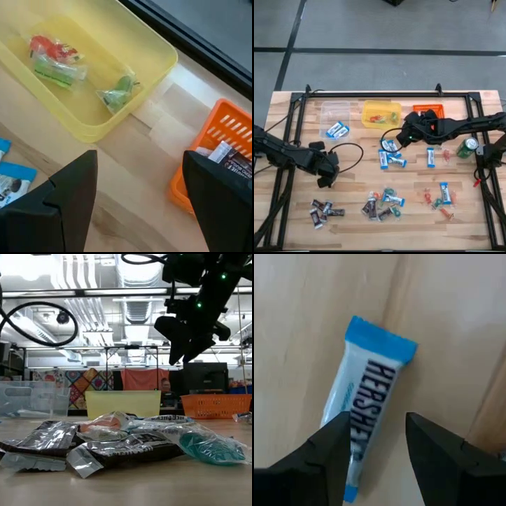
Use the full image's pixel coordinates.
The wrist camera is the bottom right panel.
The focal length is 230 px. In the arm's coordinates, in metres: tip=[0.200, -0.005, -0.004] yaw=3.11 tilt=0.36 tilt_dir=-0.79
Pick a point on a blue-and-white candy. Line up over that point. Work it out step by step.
Blue-and-white candy: pixel (371, 397)
Going straight down, the gripper lands at: (379, 421)
Gap right in the picture ≈ -0.003 m
Gap up in the picture ≈ 0.012 m
Picture right, in the arm's axes = (cos(yaw), sin(yaw)) = (cos(3.11), sin(3.11)) = (-1.000, 0.032)
Picture up, in the arm's axes = (-sin(yaw), cos(yaw)) = (-0.032, -1.000)
Move = gap right × picture right + gap up × picture up = -0.003 × (-1.000, 0.032) + 0.012 × (-0.032, -1.000) = (0.003, -0.012) m
Target = tip + move = (0.200, -0.005) + (0.003, -0.012) = (0.203, -0.017) m
Distance to move = √(0.003² + (-0.012)²) = 0.012 m
Lined up to begin with (within 0.02 m)? 0.012 < 0.02, so yes
